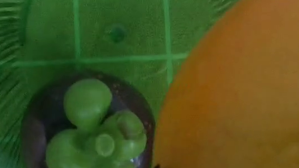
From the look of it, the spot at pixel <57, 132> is 205 millimeters from the camera.
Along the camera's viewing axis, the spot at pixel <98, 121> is 204 millimeters out.
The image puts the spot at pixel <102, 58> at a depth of 259 millimeters.
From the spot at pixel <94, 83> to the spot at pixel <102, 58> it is 48 millimeters.
